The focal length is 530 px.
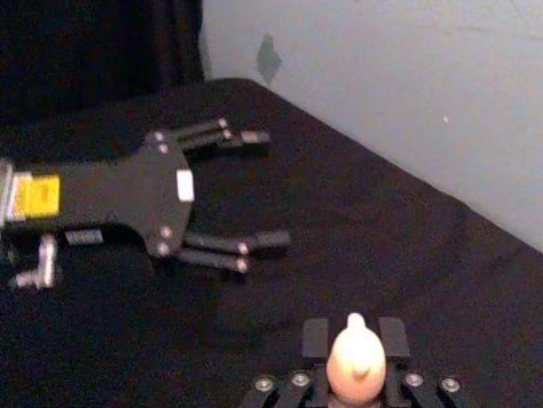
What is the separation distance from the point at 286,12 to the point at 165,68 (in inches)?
11.89

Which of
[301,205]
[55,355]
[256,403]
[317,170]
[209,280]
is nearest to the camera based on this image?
[256,403]

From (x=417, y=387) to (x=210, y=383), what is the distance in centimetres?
24.9

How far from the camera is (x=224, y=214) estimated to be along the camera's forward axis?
0.526 meters

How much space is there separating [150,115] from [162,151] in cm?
41.6

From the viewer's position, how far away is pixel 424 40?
48.0 cm

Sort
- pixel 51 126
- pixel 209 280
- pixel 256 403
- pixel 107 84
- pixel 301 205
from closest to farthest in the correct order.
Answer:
pixel 256 403 < pixel 209 280 < pixel 301 205 < pixel 51 126 < pixel 107 84

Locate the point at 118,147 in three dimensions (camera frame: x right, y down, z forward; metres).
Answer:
(-0.182, -0.068, 0.649)

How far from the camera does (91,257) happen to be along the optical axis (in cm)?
47.5

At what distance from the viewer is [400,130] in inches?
21.77

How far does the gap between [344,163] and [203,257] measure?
317mm

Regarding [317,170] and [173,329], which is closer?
[173,329]

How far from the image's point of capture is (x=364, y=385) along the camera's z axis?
0.448ft

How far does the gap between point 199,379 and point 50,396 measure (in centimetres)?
9.5

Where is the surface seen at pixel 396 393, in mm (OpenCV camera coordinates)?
(32, 48, 135)

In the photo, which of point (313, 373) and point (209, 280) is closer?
point (313, 373)

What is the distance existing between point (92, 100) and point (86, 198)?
665 millimetres

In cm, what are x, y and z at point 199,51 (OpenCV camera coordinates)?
(-12.4, -26.7, 92.3)

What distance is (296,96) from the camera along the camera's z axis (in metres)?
0.712

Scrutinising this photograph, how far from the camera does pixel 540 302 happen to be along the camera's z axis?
1.265ft

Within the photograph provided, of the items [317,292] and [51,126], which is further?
[51,126]

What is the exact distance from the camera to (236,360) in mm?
372

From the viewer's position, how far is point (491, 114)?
0.441 meters
